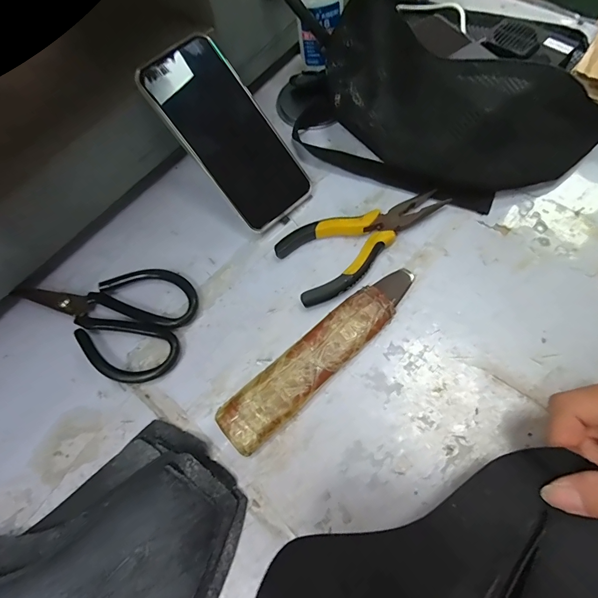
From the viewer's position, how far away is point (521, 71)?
1.022 feet

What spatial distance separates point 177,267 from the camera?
13.69 inches

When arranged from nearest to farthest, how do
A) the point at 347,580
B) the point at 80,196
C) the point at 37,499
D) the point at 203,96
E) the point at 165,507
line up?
the point at 347,580, the point at 165,507, the point at 37,499, the point at 203,96, the point at 80,196

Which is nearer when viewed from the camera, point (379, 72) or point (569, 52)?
point (379, 72)

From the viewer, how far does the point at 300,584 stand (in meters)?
0.202

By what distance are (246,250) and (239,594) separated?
25.9cm

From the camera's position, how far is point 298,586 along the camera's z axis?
201 mm

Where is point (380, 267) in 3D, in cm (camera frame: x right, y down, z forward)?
(7.1, -2.7, 32.4)

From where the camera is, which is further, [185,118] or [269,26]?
[269,26]

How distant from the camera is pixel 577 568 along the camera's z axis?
0.675 ft

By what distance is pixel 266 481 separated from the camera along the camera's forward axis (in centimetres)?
26.8

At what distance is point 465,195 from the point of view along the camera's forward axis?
33.6 cm

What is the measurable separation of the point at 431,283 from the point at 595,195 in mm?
166

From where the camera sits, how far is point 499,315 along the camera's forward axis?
0.297 m

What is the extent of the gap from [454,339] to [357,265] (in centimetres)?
9.7

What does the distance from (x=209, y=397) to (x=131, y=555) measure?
0.111m

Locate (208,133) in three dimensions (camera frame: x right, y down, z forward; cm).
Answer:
(-7.9, -14.6, 32.8)

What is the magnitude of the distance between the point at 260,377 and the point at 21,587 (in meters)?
0.200

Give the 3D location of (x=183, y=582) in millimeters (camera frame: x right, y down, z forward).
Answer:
(-72, 177, 233)

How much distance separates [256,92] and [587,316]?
401 mm

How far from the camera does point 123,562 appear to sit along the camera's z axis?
241mm

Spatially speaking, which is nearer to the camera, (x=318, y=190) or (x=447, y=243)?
(x=447, y=243)

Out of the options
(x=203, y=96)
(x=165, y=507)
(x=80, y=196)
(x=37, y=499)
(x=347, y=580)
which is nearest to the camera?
(x=347, y=580)
